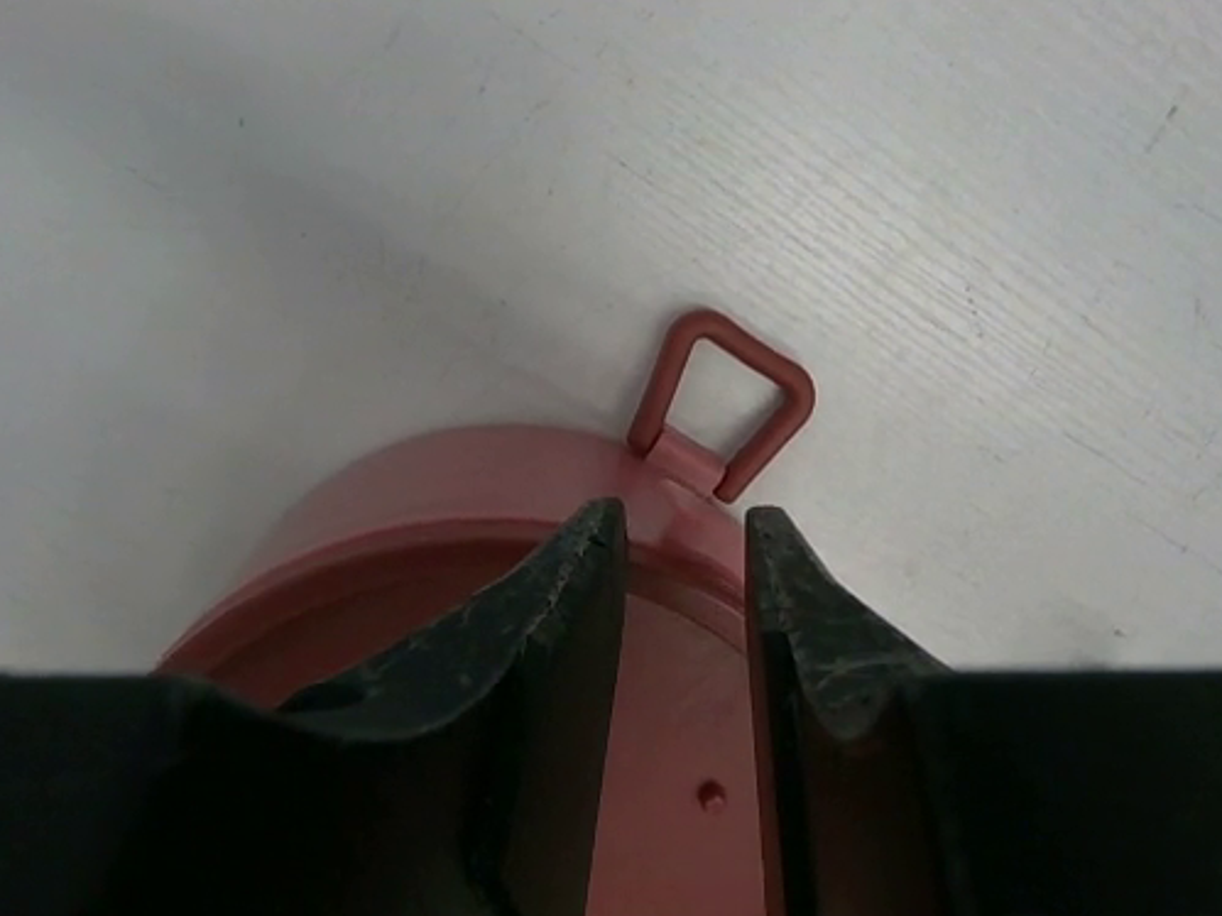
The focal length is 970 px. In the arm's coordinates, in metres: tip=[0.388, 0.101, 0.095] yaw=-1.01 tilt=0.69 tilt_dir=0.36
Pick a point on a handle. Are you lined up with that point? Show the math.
Handle: pixel (662, 444)
Where the gripper would land, going straight down: (642, 422)
Offset right in the picture ≈ 0.005 m
Offset up in the picture ≈ -0.005 m
Picture right, in the arm's axes = (cos(yaw), sin(yaw)) = (cos(-1.01), sin(-1.01)) = (0.532, -0.847)
Picture up, in the arm's axes = (-sin(yaw), cos(yaw)) = (0.847, 0.532)
Move = offset right * picture right + offset up * picture up = 0.005 * (0.532, -0.847) + (-0.005) * (0.847, 0.532) = (-0.002, -0.007) m
New position = tip + move = (0.388, 0.101) + (-0.002, -0.007) = (0.386, 0.094) m
Length of the move = sqrt((-0.002)^2 + (-0.007)^2) = 0.007 m
Lined up (within 0.02 m)? 0.007 < 0.02, so yes
